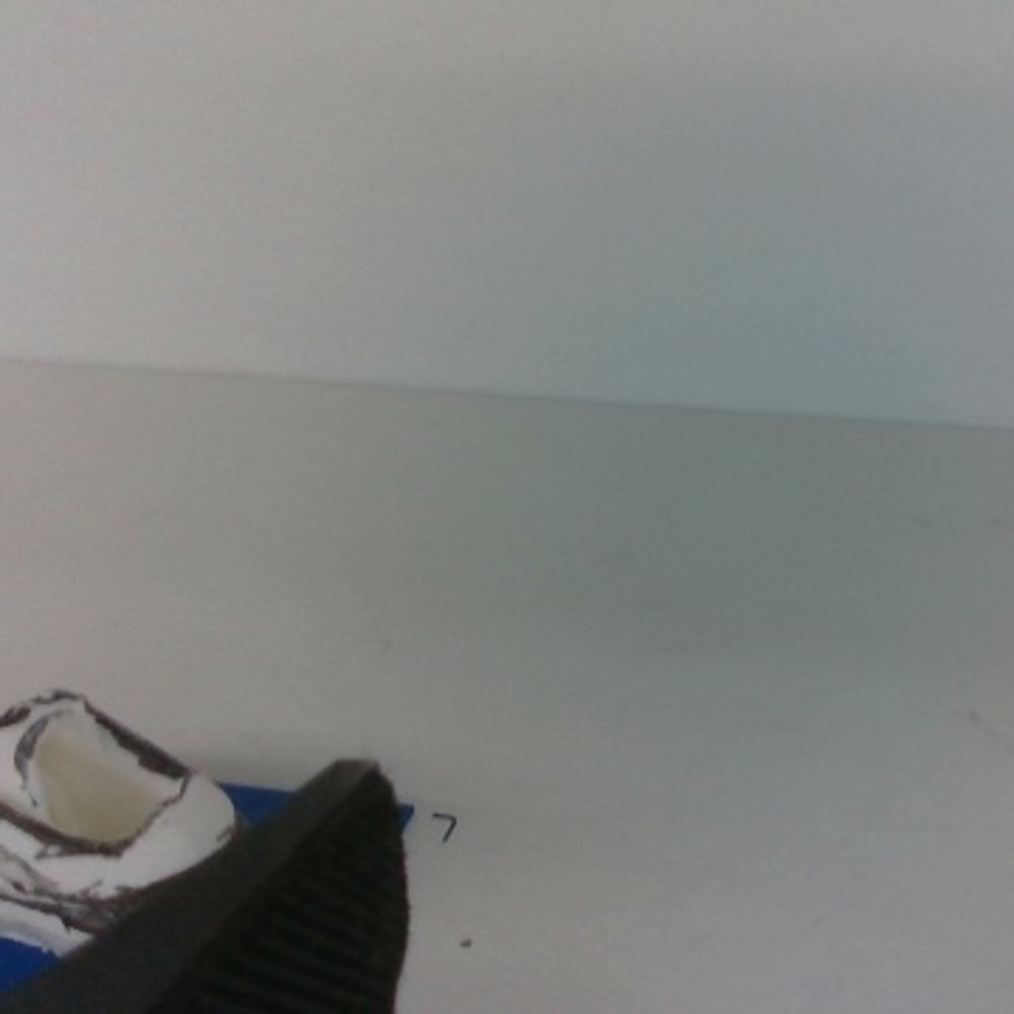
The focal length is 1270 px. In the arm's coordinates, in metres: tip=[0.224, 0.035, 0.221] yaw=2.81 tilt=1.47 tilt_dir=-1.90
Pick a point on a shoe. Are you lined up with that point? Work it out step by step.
Shoe: at (7, 826)
Spot straight below the gripper: below the picture
Error right in the picture ≈ -0.207 m
Error up in the picture ≈ 0.174 m
Picture right, in the arm's axes = (cos(yaw), sin(yaw)) = (cos(2.81), sin(2.81)) = (-0.946, 0.326)
Picture up, in the arm's axes = (-sin(yaw), cos(yaw)) = (-0.326, -0.946)
Move = error right × picture right + error up × picture up = -0.207 × (-0.946, 0.326) + 0.174 × (-0.326, -0.946) = (0.139, -0.232) m
Goal = tip + move = (0.224, 0.035) + (0.139, -0.232) = (0.363, -0.197) m
Distance to move = √(0.139² + (-0.232)²) = 0.270 m
Lined up (within 0.02 m)? 0.270 ≥ 0.02, so no
